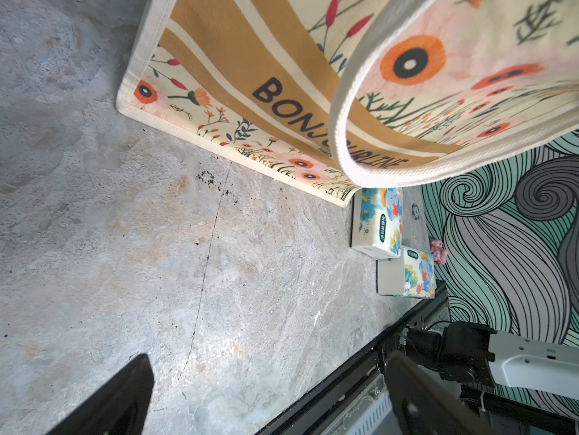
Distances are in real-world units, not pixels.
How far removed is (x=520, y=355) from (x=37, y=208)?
620mm

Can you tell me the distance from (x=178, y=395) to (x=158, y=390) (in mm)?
21

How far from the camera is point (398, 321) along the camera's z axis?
53.7cm

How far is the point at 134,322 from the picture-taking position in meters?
0.209

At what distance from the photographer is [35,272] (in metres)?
0.169

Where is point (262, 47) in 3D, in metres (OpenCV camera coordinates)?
(-0.017, -0.100, 0.154)

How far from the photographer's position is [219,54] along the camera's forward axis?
16.4 cm

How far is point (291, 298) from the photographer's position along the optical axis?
34.2 cm

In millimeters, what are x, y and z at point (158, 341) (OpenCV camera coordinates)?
(-125, 111, 221)

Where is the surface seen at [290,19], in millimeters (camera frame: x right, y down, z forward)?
(0, -102, 136)

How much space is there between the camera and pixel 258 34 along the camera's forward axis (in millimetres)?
146

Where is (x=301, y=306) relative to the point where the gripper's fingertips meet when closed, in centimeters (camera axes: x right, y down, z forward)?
(2.4, 6.8, 25.9)

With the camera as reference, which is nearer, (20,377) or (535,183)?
(20,377)

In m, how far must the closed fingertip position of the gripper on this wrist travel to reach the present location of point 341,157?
0.127

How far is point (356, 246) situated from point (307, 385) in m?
0.222

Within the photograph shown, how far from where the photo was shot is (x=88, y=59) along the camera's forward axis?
21.0 centimetres

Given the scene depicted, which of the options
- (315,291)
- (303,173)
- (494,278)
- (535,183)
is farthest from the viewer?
(494,278)

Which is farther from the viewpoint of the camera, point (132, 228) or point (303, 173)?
point (303, 173)

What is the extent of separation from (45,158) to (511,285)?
934 millimetres

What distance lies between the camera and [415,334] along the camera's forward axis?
1.670ft

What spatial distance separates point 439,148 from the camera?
240mm

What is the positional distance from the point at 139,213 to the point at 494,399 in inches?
38.13

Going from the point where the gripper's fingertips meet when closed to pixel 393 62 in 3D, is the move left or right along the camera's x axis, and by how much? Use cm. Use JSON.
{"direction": "right", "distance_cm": 6.8}

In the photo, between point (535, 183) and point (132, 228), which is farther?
point (535, 183)

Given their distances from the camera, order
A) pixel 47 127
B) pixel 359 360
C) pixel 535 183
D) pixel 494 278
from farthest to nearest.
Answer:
pixel 494 278
pixel 535 183
pixel 359 360
pixel 47 127

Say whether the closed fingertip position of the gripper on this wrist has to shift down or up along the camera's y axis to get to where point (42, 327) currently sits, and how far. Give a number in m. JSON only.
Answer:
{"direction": "down", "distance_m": 0.026}

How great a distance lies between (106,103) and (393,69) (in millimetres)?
241
